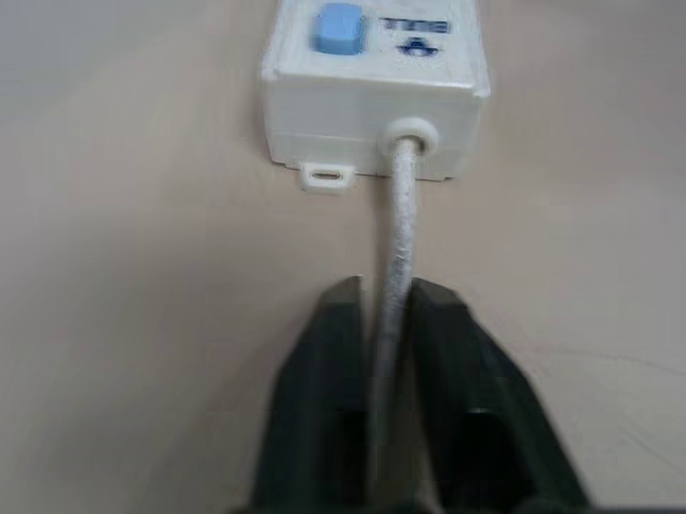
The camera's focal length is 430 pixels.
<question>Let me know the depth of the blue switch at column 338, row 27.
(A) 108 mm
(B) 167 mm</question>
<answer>A</answer>
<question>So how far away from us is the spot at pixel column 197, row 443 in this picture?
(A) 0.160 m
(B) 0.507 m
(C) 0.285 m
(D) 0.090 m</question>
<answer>D</answer>
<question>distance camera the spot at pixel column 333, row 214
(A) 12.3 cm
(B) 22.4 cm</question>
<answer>A</answer>
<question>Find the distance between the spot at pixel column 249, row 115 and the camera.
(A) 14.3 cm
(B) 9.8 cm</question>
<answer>A</answer>
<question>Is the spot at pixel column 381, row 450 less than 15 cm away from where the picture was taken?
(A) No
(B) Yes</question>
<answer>B</answer>
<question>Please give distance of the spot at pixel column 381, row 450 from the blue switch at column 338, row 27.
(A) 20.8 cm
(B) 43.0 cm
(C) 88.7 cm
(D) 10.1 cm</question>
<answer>D</answer>
